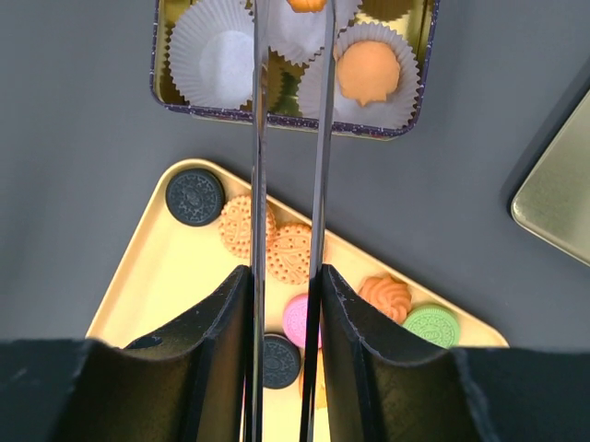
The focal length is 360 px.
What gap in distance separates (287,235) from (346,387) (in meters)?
0.205

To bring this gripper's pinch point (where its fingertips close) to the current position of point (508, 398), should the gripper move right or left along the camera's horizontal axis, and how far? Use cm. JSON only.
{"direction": "right", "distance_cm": 2.3}

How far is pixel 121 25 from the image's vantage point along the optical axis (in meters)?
0.280

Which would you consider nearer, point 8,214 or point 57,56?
point 57,56

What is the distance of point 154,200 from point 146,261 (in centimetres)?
5.7

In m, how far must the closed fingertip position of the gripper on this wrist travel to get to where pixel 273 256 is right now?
0.130

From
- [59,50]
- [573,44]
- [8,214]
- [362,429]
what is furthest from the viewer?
[8,214]

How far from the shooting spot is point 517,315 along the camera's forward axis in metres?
0.271

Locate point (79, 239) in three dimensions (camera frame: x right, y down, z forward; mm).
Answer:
(-189, 14, 314)

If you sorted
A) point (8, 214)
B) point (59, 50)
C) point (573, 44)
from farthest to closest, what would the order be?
point (8, 214)
point (59, 50)
point (573, 44)

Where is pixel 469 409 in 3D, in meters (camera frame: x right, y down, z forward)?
(0.015, 0.016, 0.031)

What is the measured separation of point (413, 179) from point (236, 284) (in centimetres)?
19.3

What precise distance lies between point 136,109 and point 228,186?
0.098m

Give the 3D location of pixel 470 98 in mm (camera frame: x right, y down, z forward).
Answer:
(124, -89, 253)

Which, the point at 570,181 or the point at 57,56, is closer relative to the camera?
the point at 570,181

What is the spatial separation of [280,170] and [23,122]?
0.227 m

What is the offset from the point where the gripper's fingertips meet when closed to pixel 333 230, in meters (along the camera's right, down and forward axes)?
(0.034, -0.015, 0.133)

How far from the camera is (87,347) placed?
0.034 metres

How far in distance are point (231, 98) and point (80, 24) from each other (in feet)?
0.461

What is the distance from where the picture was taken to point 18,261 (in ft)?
1.073

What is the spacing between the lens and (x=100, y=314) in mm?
310

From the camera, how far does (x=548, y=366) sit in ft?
0.109

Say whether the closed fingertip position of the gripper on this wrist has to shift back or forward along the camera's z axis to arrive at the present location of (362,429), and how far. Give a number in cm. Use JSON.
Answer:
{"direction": "back", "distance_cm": 8.6}

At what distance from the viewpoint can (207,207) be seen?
27.8 centimetres

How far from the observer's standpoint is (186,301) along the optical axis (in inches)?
12.09

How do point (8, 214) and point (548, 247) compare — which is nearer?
point (548, 247)

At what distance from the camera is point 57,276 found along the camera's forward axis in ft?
1.062
